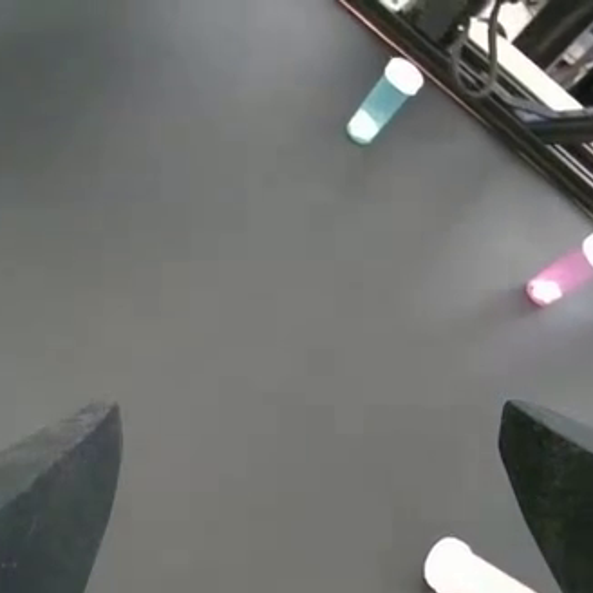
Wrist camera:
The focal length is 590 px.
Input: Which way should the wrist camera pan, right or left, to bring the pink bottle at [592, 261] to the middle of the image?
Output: Right.
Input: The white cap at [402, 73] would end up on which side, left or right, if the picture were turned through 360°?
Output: Right.
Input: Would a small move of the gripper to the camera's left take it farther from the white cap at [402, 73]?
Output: Yes.
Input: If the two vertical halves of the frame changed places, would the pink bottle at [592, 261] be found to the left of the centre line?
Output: Yes.
